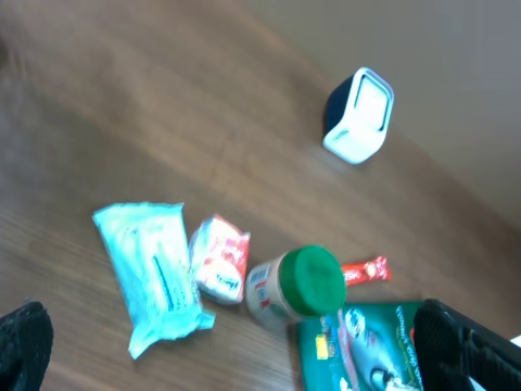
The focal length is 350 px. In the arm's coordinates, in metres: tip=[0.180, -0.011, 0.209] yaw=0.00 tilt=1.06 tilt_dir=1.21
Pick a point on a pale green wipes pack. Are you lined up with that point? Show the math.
Pale green wipes pack: at (140, 227)
Where the gripper would land if lowered straight down: (71, 362)
Gap right in the picture ≈ 0.030 m
Gap up in the picture ≈ 0.109 m
Picture right, in the arm's axes = (cos(yaw), sin(yaw)) = (cos(0.00), sin(0.00)) = (1.000, 0.000)
Picture up, in the arm's axes = (-sin(yaw), cos(yaw)) = (0.000, 1.000)
Move = gap right × picture right + gap up × picture up = 0.030 × (1.000, 0.000) + 0.109 × (0.000, 1.000) = (0.030, 0.109) m
Goal = tip + move = (0.180, -0.011) + (0.030, 0.109) = (0.210, 0.098) m
Length of the move = √(0.030² + 0.109²) = 0.113 m
Lined up (within 0.02 m)? 0.113 ≥ 0.02, so no
